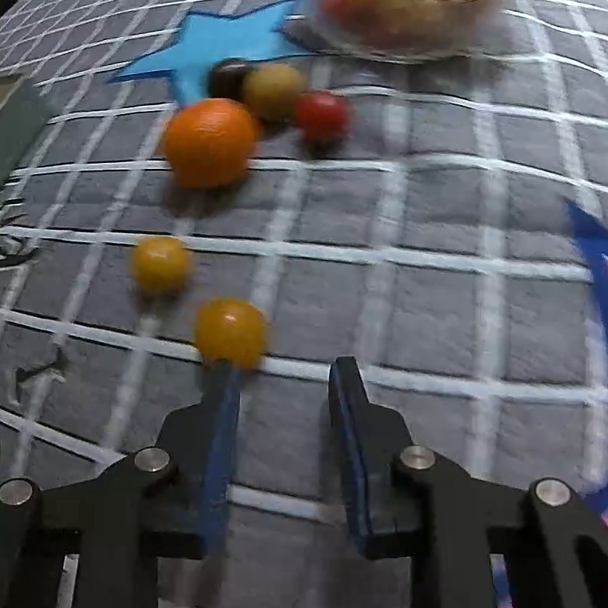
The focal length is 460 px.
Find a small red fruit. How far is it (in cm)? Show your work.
Location: (323, 115)
Edge pixels: (294, 117), (349, 117)
Span in pixels = 349 - 294 = 55 px
Actual span ≈ 2.2 cm
Depth = focal length × actual span / span in pixels = 460 × 2.2 / 55 = 18.4 cm
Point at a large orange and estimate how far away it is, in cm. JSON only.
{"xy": [208, 145], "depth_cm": 16.6}
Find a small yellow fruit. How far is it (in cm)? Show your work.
Location: (163, 262)
Edge pixels: (130, 265), (192, 265)
Span in pixels = 192 - 130 = 62 px
Actual span ≈ 2.2 cm
Depth = focal length × actual span / span in pixels = 460 × 2.2 / 62 = 16.3 cm
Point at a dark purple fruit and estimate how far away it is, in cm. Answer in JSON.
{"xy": [228, 75], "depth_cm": 20.0}
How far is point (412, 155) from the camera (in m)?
0.174
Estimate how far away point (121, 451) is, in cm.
13.7
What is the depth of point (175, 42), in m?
0.264
